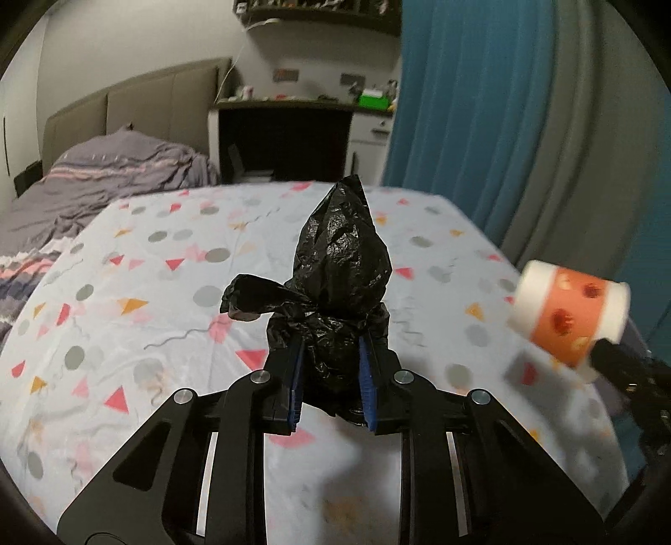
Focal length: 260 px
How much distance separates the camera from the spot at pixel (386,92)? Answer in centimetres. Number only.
134
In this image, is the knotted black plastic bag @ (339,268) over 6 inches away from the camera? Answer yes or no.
No
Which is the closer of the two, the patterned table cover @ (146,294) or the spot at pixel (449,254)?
patterned table cover @ (146,294)
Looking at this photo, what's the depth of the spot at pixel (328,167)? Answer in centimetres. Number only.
137
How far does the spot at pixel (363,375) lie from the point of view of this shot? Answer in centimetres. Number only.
9
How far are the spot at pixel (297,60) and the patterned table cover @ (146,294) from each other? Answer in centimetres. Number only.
177
